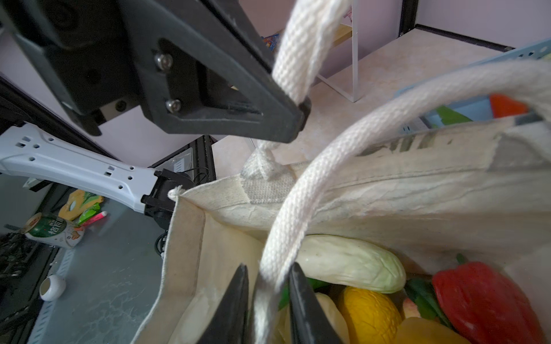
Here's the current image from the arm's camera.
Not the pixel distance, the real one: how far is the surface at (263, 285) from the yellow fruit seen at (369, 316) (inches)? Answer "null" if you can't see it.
Roughly 5.9 inches
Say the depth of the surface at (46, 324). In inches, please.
Roughly 17.4 inches
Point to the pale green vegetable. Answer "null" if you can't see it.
(349, 265)
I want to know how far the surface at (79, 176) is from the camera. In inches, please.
Roughly 11.8 inches
